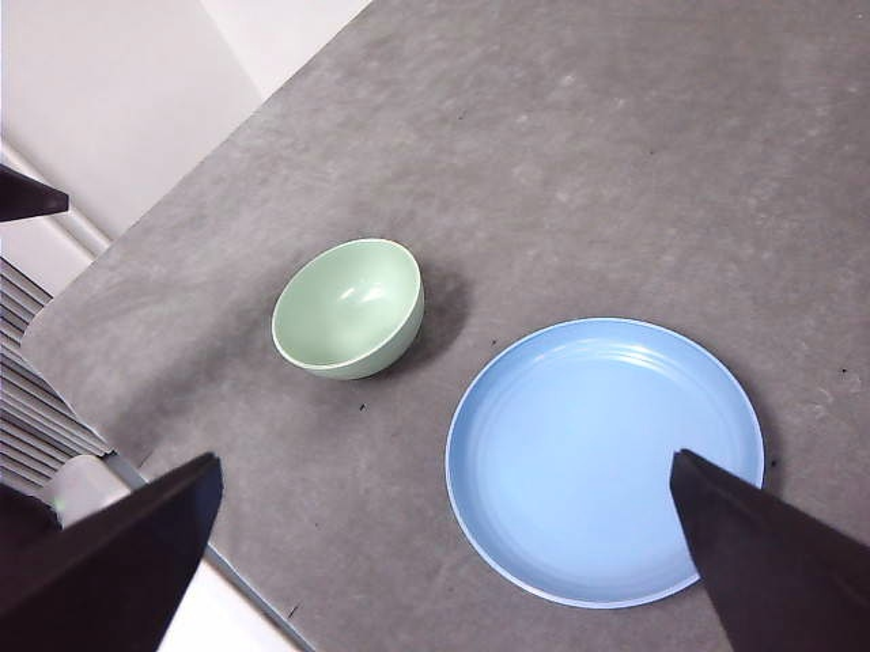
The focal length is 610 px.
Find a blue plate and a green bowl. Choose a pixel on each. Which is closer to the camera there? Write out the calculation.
Blue plate: at (568, 428), depth ~ 43.0 cm
Green bowl: at (348, 313), depth ~ 57.9 cm
Depths: 43.0 < 57.9
Answer: blue plate
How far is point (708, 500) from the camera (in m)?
0.11
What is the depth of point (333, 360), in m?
0.55
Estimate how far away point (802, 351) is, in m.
0.41
